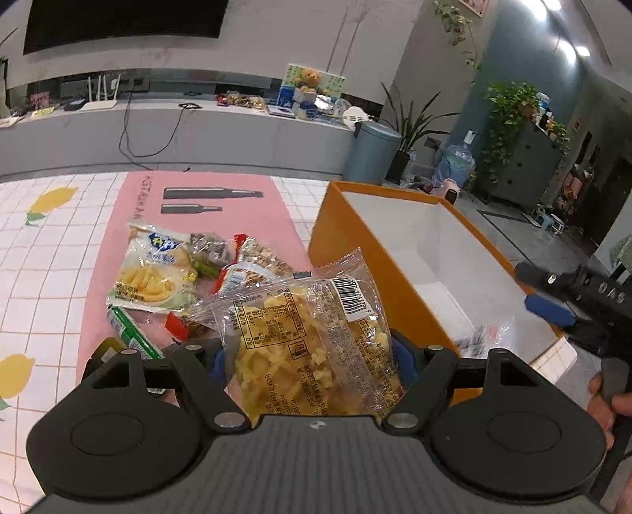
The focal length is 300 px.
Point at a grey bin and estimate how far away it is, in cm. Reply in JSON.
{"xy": [376, 145], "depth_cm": 146.1}
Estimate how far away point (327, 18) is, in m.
1.246
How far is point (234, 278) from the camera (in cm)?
26.5
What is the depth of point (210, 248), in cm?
29.3
